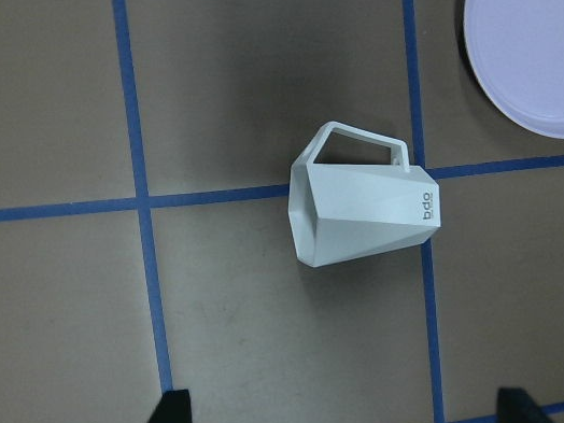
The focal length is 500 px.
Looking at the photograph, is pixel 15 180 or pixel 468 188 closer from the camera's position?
pixel 15 180

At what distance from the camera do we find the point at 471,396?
1.511 feet

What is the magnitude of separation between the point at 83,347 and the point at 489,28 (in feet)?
1.443

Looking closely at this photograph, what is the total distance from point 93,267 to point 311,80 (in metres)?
0.240

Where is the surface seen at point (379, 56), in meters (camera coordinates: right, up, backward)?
(0.084, 0.133, -0.425)

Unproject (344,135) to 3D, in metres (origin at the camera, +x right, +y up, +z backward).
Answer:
(0.054, 0.066, -0.428)

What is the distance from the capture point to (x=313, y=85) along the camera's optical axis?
1.387 ft

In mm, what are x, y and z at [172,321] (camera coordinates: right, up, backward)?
(-93, -94, -430)

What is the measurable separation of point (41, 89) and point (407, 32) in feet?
0.999

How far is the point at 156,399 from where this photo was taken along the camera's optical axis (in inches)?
17.12

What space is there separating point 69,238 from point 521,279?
0.402 meters

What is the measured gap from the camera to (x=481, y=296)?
45.3cm

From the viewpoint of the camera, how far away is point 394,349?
0.450m

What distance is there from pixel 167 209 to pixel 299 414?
0.218 meters

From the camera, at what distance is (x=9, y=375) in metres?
0.422

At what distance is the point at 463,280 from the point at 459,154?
0.116m

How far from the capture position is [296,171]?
382mm

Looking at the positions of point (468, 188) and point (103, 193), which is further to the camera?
point (468, 188)

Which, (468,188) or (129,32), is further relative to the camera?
(468,188)

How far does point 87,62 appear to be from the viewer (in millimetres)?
406

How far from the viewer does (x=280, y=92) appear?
1.380ft
